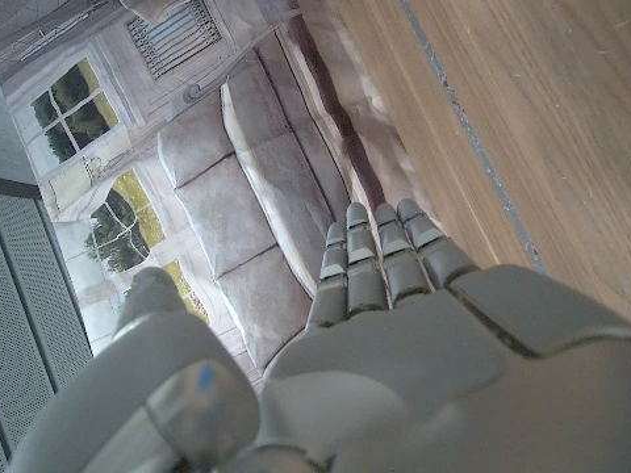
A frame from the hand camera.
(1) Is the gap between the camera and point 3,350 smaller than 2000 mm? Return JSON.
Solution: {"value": true}
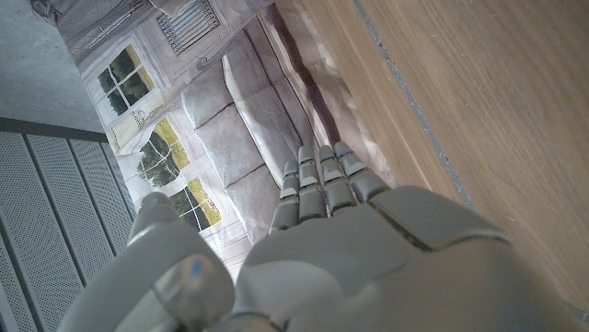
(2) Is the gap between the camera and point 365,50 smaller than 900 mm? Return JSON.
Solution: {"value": true}
